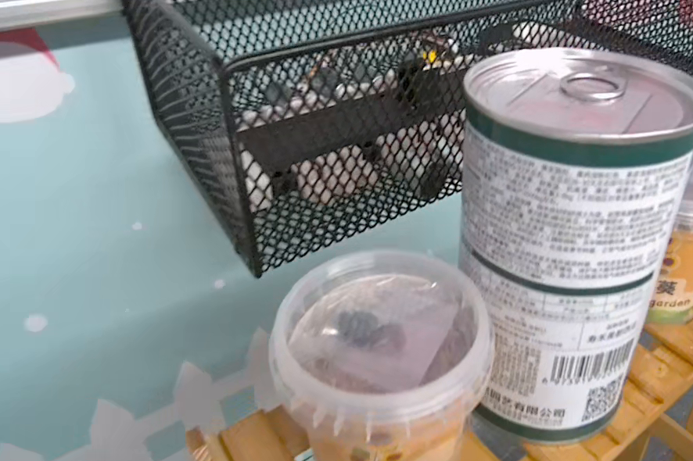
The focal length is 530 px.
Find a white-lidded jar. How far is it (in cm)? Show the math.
Pixel: (382, 341)
Opposite edges: (288, 411), (492, 344)
Size in pixels = sqrt((492 - 288)**2 + (411 - 344)**2) = 215 px
Real size ~ 6.1 cm
Distance = focal length * real size / size in pixels = 530 * 6.1 / 215 = 15.0 cm
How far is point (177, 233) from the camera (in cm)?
36.4
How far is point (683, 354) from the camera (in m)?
0.243
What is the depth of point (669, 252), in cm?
22.7
